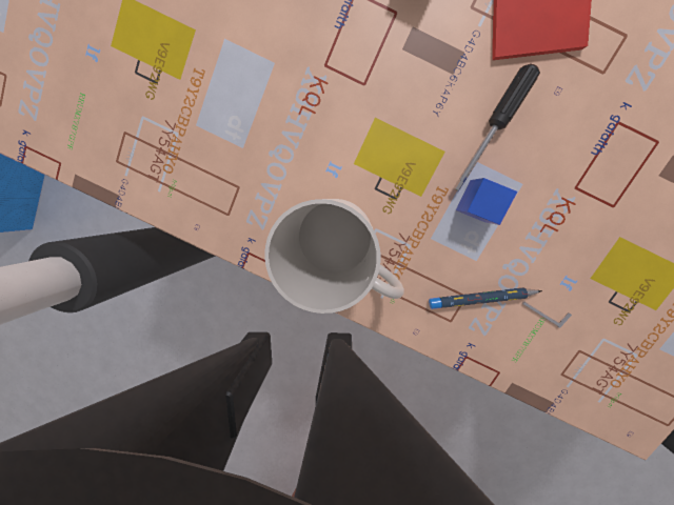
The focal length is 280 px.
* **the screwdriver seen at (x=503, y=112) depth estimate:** 0.266 metres
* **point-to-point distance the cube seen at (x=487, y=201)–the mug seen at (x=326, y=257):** 0.173 metres
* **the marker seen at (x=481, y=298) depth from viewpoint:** 0.309 metres
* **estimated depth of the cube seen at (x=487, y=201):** 0.268 metres
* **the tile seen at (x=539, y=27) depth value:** 0.261 metres
